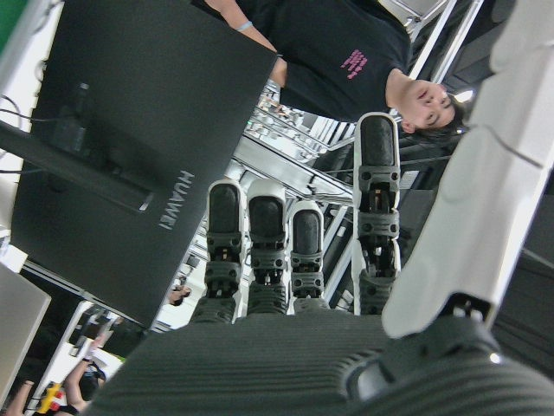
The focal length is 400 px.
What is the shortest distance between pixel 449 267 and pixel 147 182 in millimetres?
595

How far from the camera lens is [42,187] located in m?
0.667

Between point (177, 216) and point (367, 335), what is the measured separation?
56.3 cm

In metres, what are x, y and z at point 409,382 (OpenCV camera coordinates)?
(0.021, 0.027, 0.063)

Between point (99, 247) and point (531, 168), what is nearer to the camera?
point (531, 168)

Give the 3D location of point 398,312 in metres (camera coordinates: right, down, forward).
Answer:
(0.023, 0.020, 0.078)

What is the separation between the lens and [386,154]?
0.557 ft

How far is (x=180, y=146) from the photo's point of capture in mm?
589

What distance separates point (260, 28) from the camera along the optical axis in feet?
4.035

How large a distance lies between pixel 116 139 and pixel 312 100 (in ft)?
2.596

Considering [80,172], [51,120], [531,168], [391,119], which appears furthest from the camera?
[51,120]

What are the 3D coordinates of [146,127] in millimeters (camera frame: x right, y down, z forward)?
(-196, -124, 599)

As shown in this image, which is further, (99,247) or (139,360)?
(99,247)

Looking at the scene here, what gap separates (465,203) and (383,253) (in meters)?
0.108

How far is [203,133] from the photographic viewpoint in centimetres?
58.6

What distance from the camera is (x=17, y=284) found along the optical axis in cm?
63.0

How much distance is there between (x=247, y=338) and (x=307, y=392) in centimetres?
2.2

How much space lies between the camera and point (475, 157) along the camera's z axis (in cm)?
7.1

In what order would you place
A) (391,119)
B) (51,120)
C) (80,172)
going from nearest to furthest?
(391,119) < (80,172) < (51,120)

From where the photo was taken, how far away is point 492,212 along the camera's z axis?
0.221ft

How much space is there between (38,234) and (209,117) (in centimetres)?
38.7

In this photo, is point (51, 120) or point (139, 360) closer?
point (139, 360)

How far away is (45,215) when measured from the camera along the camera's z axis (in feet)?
2.253
